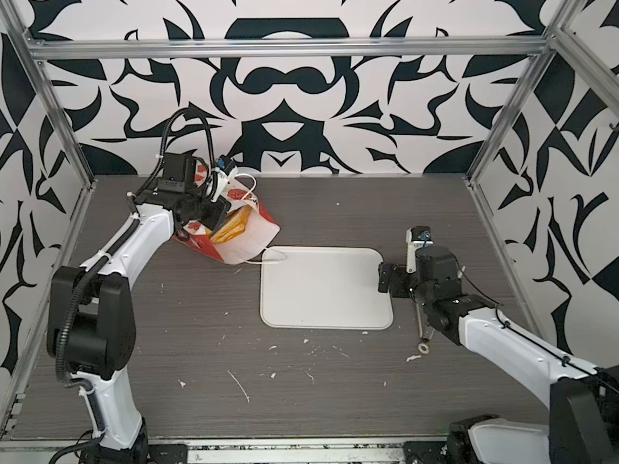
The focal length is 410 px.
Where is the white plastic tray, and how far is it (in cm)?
(335, 289), 98.1 cm
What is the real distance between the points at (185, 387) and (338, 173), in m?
0.76
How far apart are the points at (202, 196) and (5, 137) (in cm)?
47.3
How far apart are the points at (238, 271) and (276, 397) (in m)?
0.31
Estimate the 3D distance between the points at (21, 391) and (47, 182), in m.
0.50
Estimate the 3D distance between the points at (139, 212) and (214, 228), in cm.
21.9
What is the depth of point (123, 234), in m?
0.59
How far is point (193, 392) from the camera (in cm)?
84.6
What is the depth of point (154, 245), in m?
0.64
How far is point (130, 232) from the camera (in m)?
0.58
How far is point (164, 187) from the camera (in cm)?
74.2
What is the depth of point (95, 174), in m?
1.28
